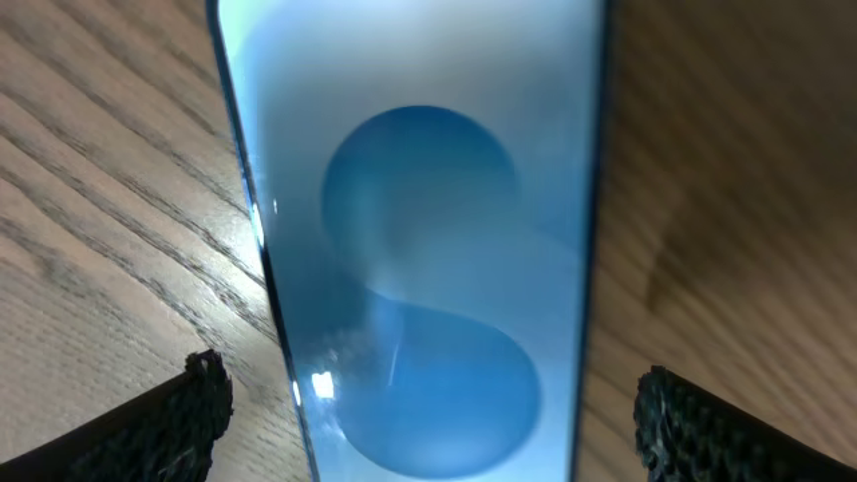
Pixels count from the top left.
The left/right gap between the gripper fingers and the phone at pixel (415,105) measures 0.1 in left.
In the end effector frame, the vertical misalignment between the approach axis and the phone at pixel (415,105) is 2.3 in up.
